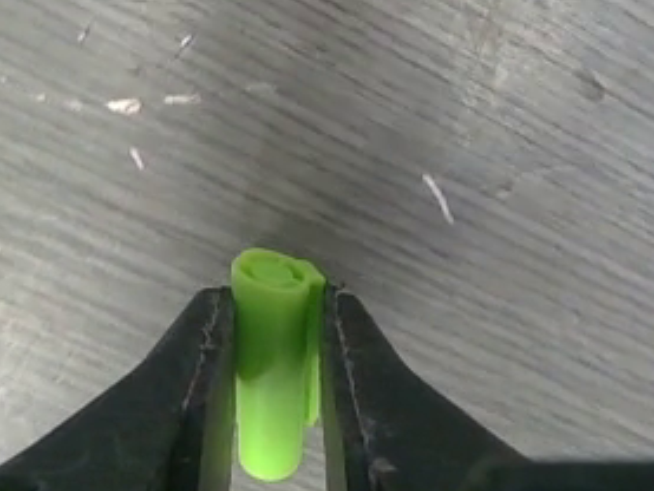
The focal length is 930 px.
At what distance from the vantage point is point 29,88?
0.140m

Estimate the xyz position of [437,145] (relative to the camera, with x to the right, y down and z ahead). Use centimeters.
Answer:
(1.7, -1.6, 14.6)

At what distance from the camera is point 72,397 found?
6.85 inches

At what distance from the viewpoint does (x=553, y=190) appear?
0.492 feet

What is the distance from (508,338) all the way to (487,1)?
0.062 meters

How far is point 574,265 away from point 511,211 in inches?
0.62

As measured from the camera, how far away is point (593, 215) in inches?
6.01

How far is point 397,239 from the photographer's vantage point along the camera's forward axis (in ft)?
0.508

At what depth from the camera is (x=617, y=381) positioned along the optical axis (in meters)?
0.171

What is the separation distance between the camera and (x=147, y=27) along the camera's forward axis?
0.135 metres

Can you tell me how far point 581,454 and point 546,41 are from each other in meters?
0.084

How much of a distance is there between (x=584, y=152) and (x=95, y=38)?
3.04 inches

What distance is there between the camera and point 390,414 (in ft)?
0.306

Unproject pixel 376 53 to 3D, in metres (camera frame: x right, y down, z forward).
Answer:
(0.007, -0.029, 0.137)

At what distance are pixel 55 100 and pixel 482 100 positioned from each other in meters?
0.066

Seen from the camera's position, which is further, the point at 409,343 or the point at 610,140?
the point at 409,343

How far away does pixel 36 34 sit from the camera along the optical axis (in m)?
0.136

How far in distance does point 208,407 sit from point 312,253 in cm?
6.2

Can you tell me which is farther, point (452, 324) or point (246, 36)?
point (452, 324)

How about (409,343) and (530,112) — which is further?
(409,343)

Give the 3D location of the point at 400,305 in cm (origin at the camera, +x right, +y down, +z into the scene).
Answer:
(1.3, 1.0, 16.2)
